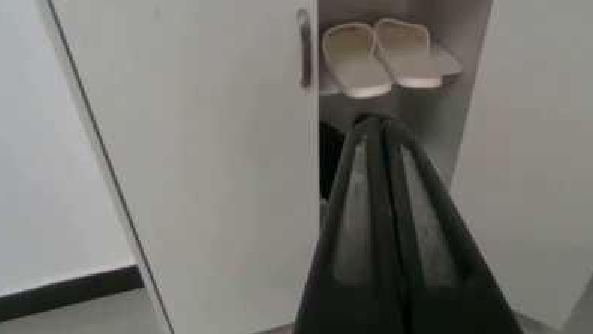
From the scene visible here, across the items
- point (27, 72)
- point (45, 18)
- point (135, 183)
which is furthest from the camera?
point (27, 72)

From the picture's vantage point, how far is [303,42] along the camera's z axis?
481mm

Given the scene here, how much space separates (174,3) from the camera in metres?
0.429

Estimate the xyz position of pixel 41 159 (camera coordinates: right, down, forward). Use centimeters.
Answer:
(-39.1, -1.2, 79.7)

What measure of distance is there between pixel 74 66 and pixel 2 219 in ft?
1.741

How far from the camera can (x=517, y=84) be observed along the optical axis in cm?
57.7

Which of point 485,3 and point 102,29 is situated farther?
point 485,3

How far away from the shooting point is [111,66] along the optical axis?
0.448 meters

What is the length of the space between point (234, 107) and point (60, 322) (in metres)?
0.691

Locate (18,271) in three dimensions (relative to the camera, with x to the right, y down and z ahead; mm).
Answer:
(-491, 186, 927)

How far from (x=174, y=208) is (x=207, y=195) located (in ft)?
0.129

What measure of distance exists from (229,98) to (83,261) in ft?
1.973

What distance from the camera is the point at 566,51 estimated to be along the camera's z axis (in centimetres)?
52.6

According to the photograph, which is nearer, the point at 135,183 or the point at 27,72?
the point at 135,183

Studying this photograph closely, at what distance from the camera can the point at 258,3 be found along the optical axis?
0.449m

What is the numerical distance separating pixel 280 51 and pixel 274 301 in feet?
1.363

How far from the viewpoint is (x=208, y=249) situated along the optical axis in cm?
63.5

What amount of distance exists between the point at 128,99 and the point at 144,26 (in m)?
0.074

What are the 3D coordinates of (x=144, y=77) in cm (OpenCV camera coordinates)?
(-13.8, -8.2, 46.3)

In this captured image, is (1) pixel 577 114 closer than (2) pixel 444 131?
Yes

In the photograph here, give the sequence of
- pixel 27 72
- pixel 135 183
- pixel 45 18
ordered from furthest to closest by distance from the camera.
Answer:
pixel 27 72, pixel 135 183, pixel 45 18

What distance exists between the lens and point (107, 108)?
471 millimetres

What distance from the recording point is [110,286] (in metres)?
0.995
